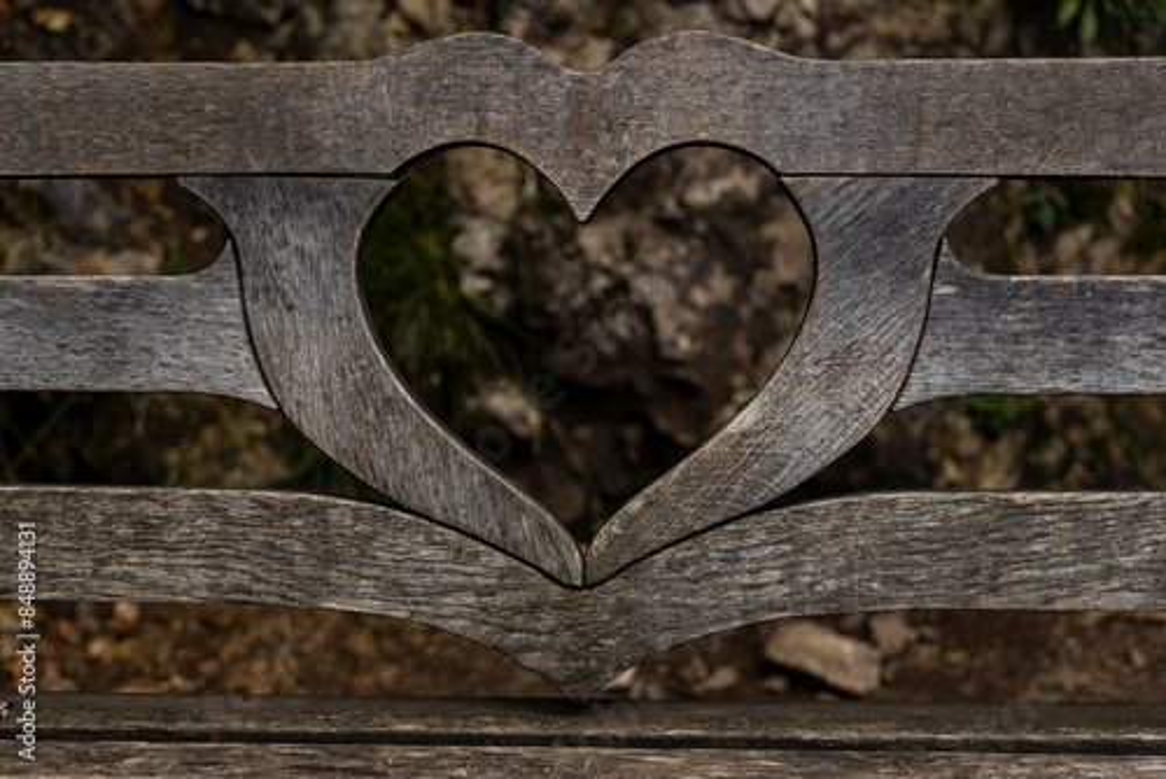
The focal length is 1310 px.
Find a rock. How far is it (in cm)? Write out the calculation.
Position in the image: (826, 656)
Opposite edges: (770, 635), (877, 675)
Size in the image = sqrt((877 - 770)**2 + (675 - 635)**2) = 114 px
True size ~ 10.5 cm
Distance = focal length * true size / size in the image = 1310 * 10.5 / 114 = 120.7 cm
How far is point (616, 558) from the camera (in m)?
0.75
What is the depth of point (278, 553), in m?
0.76
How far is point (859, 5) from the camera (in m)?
1.22
